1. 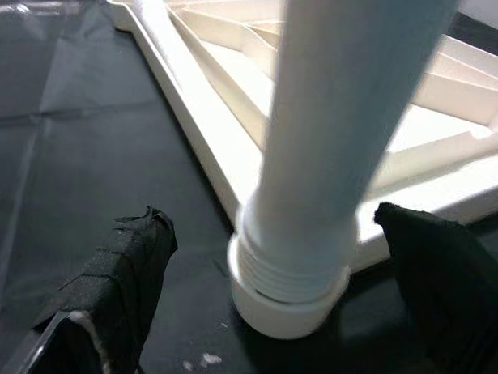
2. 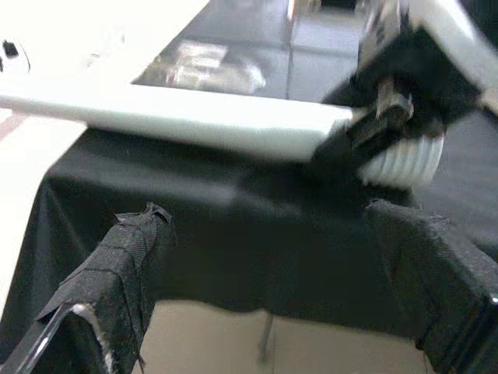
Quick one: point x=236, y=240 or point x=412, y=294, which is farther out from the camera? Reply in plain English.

point x=236, y=240

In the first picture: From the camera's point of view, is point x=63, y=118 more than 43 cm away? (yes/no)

no

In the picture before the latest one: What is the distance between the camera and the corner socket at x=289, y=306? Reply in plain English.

12.0 cm from the camera.

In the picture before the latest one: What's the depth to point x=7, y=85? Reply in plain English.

Approximately 33.4 cm.

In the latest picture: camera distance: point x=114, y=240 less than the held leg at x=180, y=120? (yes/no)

yes

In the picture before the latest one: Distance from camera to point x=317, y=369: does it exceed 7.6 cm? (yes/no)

yes

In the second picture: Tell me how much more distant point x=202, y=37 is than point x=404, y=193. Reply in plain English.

Roughly 15.9 cm farther from the camera.

